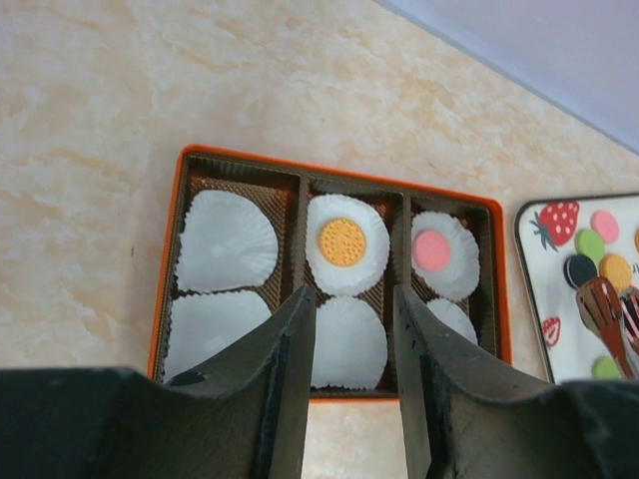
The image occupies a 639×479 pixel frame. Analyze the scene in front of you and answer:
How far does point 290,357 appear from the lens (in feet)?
0.29

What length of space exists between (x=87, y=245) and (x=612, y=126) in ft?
2.27

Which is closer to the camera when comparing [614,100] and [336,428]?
[336,428]

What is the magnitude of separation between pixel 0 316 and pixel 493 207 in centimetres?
44.4

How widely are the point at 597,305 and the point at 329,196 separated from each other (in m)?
0.31

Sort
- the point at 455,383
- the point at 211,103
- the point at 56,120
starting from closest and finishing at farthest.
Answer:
the point at 455,383 < the point at 56,120 < the point at 211,103

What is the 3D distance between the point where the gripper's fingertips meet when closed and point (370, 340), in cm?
26.5

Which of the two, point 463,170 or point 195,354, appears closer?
point 195,354

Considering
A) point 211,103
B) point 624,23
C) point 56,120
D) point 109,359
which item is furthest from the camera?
point 624,23

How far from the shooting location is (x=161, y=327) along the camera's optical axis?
0.33 metres

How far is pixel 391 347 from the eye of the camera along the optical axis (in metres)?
0.41

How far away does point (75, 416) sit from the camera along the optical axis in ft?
0.11

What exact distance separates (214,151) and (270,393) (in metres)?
0.32

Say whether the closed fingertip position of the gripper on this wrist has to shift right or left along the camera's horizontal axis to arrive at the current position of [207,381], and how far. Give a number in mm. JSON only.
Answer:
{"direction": "left", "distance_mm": 30}

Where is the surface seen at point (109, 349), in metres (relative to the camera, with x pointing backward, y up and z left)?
(-0.357, -0.088, 0.167)

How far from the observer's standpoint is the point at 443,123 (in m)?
0.52

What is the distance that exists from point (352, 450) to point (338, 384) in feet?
0.23

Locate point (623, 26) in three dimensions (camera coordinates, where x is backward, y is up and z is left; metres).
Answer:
(-0.463, 0.245, -0.348)

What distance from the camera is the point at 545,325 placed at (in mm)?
489

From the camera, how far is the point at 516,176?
53.2 centimetres

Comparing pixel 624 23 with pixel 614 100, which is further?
pixel 614 100

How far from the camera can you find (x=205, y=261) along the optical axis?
379 millimetres

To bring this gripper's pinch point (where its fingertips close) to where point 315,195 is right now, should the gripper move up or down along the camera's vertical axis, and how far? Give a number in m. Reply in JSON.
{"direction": "up", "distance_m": 0.063}

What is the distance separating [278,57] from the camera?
0.47 metres

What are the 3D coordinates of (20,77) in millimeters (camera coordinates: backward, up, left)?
(-384, 138, 253)

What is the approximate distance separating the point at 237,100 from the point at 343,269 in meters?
0.20

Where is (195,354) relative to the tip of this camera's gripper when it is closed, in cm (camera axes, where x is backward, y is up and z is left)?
(-21.6, -7.6, 11.4)
